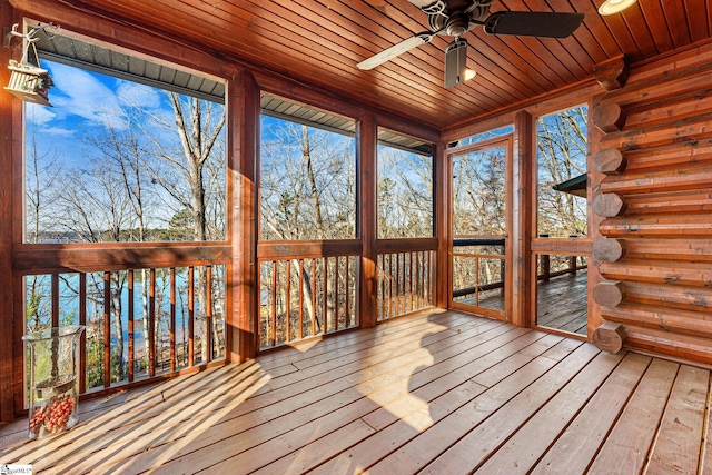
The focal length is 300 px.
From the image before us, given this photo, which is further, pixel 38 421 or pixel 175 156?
pixel 175 156

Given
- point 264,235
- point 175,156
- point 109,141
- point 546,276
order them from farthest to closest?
point 546,276 → point 264,235 → point 175,156 → point 109,141

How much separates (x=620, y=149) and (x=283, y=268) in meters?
5.77

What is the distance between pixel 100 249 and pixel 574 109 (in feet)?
15.7

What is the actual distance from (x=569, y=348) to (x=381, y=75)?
329 centimetres

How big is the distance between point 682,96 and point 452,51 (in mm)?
2338

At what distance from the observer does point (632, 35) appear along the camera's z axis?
2.40 metres

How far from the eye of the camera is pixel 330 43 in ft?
8.11

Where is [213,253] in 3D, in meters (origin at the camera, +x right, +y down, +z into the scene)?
(-1.26, 0.14, 2.62)

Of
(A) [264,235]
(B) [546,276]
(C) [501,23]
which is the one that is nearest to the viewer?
(C) [501,23]

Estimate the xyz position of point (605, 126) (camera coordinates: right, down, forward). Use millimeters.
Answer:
(2400, -1069, 2855)

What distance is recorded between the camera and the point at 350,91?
3.36 metres

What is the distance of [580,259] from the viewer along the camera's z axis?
695cm

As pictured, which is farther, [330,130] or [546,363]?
[330,130]

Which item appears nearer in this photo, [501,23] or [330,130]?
[501,23]

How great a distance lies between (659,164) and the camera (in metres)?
2.69

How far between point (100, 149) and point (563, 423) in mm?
4870

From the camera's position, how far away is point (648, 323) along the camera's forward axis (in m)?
2.72

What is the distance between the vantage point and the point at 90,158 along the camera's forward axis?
3.27 meters

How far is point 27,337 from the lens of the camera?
1741 mm

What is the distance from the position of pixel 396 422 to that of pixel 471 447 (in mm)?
419

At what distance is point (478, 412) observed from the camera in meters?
1.87

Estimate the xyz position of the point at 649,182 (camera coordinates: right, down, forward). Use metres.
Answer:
(2.68, -0.50, 2.72)
